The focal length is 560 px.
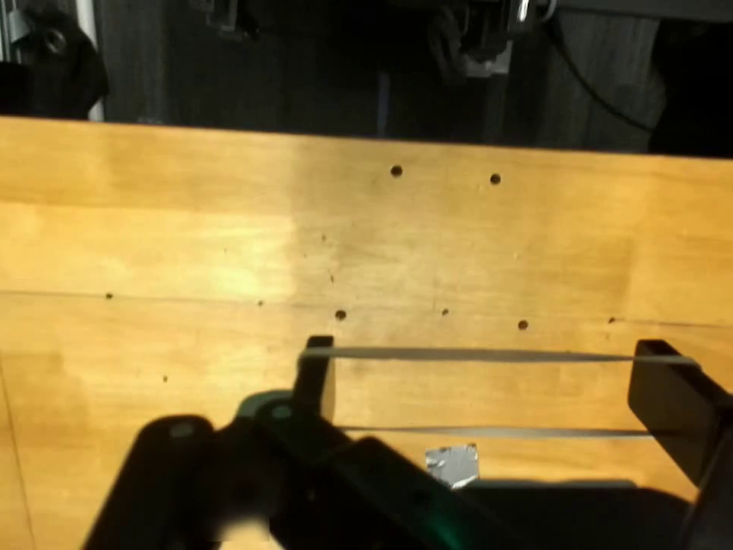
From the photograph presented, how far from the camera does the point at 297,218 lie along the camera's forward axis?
47.1 cm

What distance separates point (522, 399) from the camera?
510 millimetres

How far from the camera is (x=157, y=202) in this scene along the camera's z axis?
0.47 meters

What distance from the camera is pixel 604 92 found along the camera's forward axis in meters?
1.34

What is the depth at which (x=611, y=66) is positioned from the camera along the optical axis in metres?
1.32

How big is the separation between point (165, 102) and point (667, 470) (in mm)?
1293

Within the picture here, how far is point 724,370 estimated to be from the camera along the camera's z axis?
50.4cm

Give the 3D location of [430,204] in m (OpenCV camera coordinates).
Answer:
(0.053, -0.059, 0.467)

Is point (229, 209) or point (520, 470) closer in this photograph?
point (229, 209)

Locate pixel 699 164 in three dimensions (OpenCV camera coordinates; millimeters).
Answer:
(274, -91, 456)

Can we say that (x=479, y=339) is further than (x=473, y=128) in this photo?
No

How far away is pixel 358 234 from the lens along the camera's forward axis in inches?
18.67

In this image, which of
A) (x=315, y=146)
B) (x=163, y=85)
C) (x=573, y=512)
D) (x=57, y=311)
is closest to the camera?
(x=573, y=512)

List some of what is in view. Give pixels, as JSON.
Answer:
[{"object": "pale rubber band", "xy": [453, 354]}]

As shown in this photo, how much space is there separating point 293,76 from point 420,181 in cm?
96.9

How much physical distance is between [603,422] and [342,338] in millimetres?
255

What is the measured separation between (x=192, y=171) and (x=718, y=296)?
46.3cm

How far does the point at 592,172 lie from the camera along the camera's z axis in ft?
1.51
